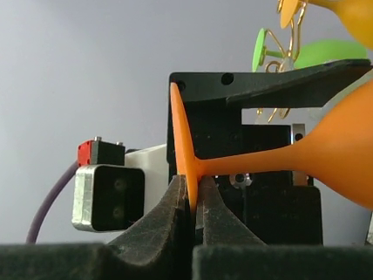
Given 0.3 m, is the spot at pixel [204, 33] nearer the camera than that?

no

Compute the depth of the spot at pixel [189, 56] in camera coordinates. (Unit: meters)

0.755 m

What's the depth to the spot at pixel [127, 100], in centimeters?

76.4 cm

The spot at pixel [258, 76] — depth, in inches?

7.6 in

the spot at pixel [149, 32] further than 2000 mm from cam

no

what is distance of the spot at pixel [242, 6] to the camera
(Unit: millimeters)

745 mm

